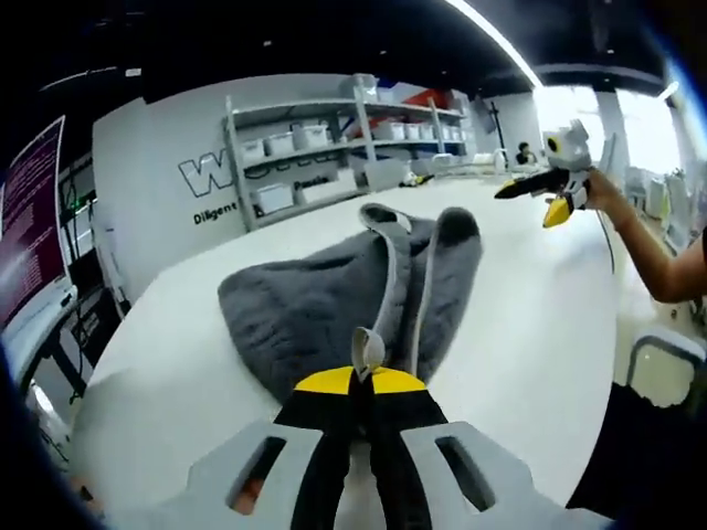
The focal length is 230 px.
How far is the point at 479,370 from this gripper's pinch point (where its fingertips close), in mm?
91

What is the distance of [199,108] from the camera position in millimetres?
1827

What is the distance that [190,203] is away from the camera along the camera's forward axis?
80.31 inches

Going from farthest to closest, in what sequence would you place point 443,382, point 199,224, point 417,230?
point 199,224 → point 417,230 → point 443,382

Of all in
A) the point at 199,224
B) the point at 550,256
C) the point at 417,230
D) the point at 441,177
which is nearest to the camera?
the point at 550,256

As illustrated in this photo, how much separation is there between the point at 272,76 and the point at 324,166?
5.179ft

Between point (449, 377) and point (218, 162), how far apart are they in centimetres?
289.2

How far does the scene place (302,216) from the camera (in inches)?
41.75

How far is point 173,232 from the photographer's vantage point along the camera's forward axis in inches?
76.94

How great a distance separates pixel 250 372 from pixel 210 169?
276.1cm

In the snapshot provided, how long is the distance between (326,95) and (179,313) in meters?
3.54

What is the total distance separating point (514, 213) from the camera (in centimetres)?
45.7

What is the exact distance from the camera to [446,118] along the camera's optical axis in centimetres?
381.6

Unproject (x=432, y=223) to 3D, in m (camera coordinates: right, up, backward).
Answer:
(0.125, 0.070, -0.379)

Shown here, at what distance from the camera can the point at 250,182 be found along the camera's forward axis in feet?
7.96

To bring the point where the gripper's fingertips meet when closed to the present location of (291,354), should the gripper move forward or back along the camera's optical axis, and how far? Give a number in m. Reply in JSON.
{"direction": "forward", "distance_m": 0.052}

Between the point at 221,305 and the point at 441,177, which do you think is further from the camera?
the point at 441,177

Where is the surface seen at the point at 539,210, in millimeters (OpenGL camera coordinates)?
(452, 136, -444)

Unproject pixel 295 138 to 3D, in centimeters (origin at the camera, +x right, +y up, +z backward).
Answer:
(-68.4, 136.9, -221.7)

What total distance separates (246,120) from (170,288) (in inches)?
92.79

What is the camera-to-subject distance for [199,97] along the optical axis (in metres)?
1.78

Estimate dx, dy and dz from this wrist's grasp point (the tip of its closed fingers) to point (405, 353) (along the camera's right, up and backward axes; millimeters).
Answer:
(36, -12, -29)

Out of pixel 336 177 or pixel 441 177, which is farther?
pixel 336 177

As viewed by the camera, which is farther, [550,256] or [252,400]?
[550,256]

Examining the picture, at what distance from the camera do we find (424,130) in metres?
3.14

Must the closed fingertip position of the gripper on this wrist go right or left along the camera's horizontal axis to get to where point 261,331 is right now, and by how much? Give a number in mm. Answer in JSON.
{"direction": "left", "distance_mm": 92}

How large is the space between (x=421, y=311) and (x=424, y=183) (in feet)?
4.43
